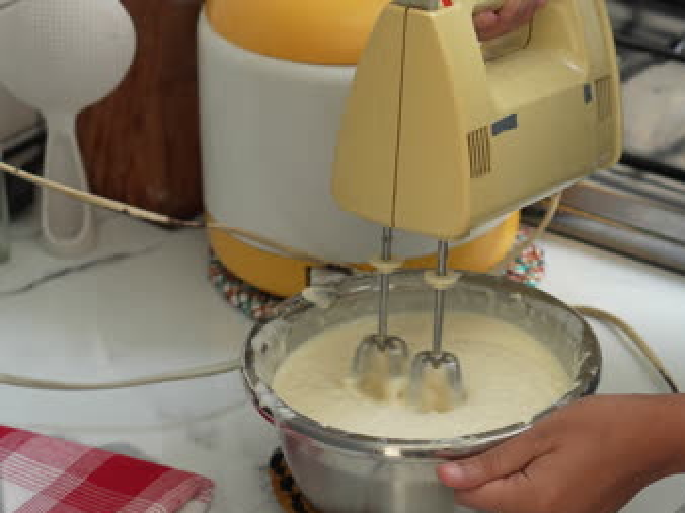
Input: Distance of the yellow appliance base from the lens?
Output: ~1.58 meters
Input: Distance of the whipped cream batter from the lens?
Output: ~1.49 meters
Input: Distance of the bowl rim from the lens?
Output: ~1.29 meters
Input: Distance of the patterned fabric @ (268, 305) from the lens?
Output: ~1.61 meters
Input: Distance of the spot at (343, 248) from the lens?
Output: ~1.55 meters
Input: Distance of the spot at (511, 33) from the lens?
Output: ~1.43 meters
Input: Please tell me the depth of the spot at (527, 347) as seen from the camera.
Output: ~1.48 meters
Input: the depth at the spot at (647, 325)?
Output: ~1.63 meters
